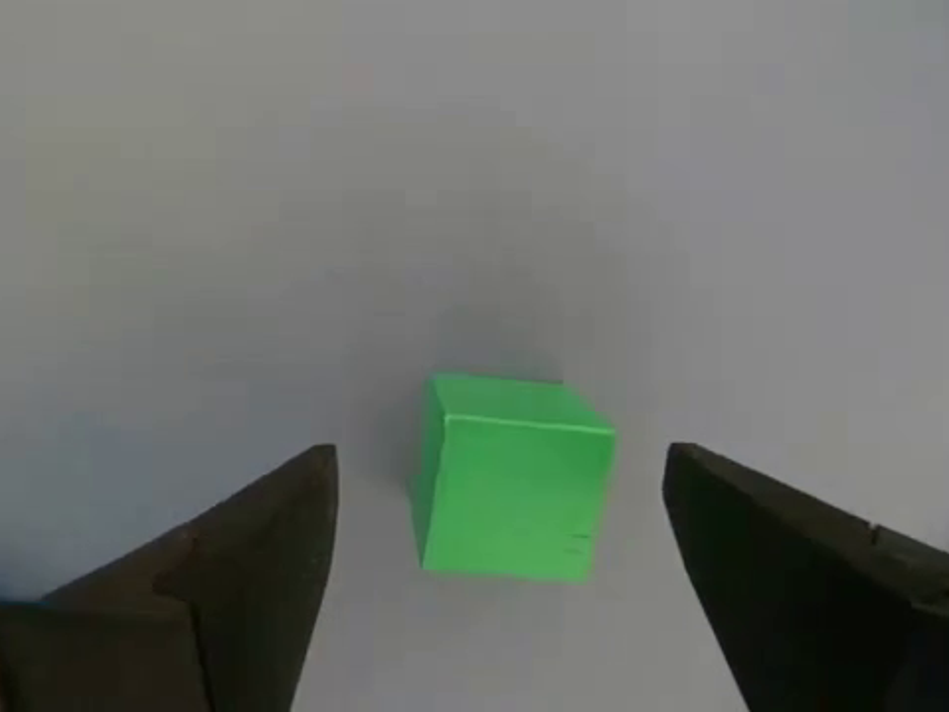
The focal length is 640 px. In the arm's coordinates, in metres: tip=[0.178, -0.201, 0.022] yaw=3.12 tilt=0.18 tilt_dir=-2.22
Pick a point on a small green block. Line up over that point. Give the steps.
Small green block: at (518, 442)
Spot straight below the gripper: (500, 468)
Gap right in the image ~ 0.001 m
Gap up in the image ~ 0.009 m
Image right, in the arm's axes = (cos(yaw), sin(yaw)) = (cos(3.12), sin(3.12)) = (-1.000, 0.022)
Image up, in the arm's axes = (-sin(yaw), cos(yaw)) = (-0.022, -1.000)
Move = gap right * image right + gap up * image up = 0.001 * (-1.000, 0.022) + 0.009 * (-0.022, -1.000) = (-0.001, -0.009) m
Target = tip + move = (0.178, -0.201) + (-0.001, -0.009) = (0.177, -0.210) m
Length of the move = sqrt((-0.001)**2 + (-0.009)**2) = 0.009 m
Lined up before the move (within 0.02 m)? 0.009 < 0.02, so yes
